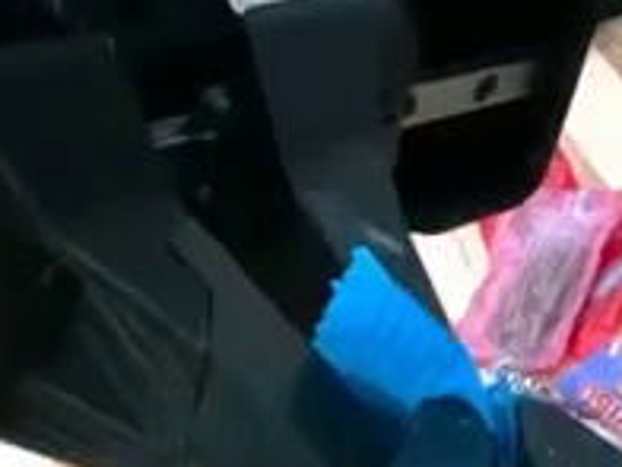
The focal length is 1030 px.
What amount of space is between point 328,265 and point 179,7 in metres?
0.049

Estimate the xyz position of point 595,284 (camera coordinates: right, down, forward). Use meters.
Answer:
(0.131, 0.023, 0.462)

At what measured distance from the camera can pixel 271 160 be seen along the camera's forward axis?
0.455 ft

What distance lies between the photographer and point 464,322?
47.9 cm

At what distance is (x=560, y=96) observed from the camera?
196 millimetres

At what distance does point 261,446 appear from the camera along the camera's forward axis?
11.2cm

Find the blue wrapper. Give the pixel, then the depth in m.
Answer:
(404,344), 0.109 m

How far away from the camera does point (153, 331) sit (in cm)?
11.7

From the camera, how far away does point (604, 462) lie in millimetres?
86

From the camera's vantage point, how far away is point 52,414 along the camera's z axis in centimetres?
14.1

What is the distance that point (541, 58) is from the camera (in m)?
0.186

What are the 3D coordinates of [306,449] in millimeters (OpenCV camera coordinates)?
(0, 23, 108)

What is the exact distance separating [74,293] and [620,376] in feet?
1.050
